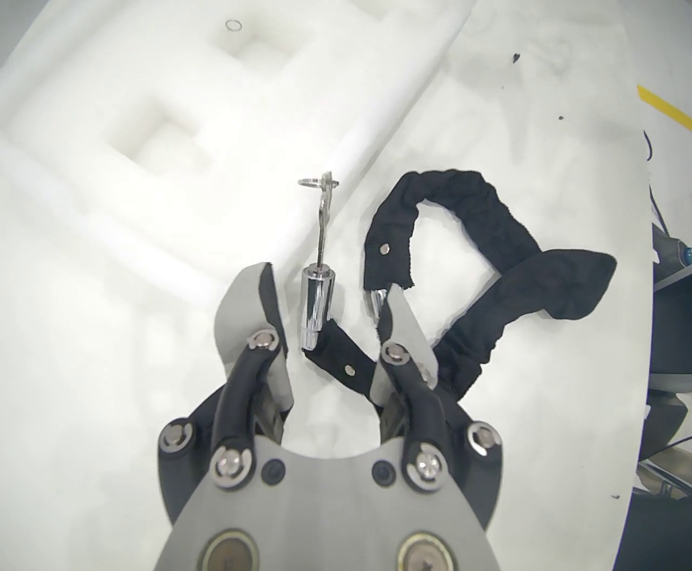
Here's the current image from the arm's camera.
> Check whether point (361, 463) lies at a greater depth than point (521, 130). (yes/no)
No
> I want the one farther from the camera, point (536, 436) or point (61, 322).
Point (536, 436)
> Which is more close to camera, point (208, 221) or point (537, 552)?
Point (208, 221)
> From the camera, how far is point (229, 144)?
About 142mm
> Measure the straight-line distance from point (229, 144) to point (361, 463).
About 160mm
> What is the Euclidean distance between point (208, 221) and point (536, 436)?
About 263mm
